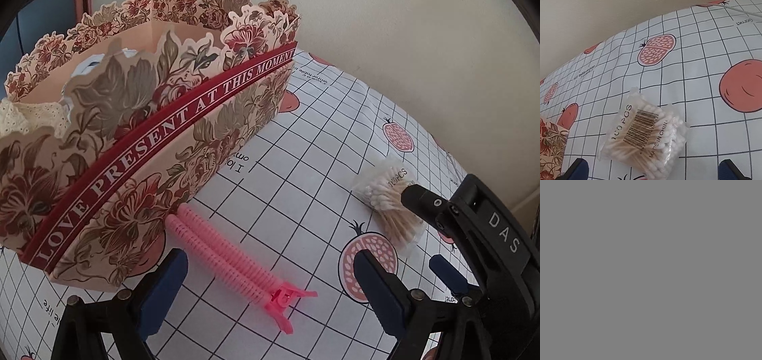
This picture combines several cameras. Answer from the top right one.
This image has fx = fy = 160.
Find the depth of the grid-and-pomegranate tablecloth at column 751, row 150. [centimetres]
10.4
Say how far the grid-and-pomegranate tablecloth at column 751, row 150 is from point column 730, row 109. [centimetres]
4.4
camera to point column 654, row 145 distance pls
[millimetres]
114
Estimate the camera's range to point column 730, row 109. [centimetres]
13.4
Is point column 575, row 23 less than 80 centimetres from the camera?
Yes
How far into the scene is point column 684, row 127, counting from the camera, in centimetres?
12.5
